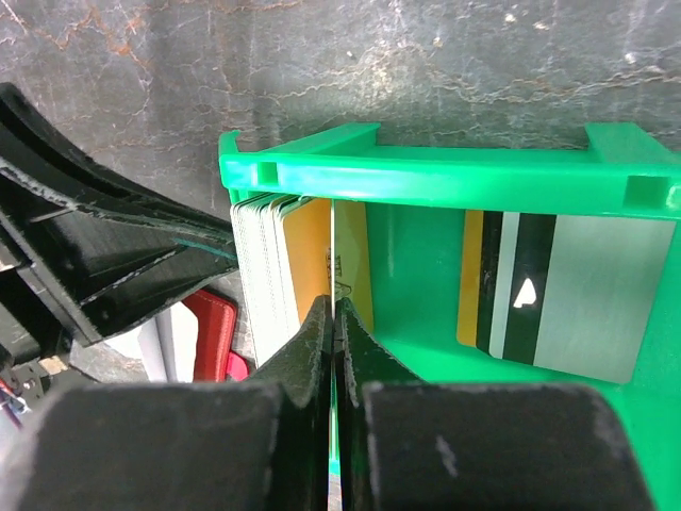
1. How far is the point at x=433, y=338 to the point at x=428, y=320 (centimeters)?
~1 centimeter
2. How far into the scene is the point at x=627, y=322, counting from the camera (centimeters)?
~16 centimeters
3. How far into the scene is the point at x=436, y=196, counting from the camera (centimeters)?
~10 centimeters
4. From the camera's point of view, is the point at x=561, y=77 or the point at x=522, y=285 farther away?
The point at x=522, y=285
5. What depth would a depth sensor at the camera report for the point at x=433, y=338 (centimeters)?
~20 centimeters
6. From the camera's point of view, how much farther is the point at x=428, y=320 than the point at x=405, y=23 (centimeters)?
~4 centimeters
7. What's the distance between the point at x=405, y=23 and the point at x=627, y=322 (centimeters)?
~14 centimeters
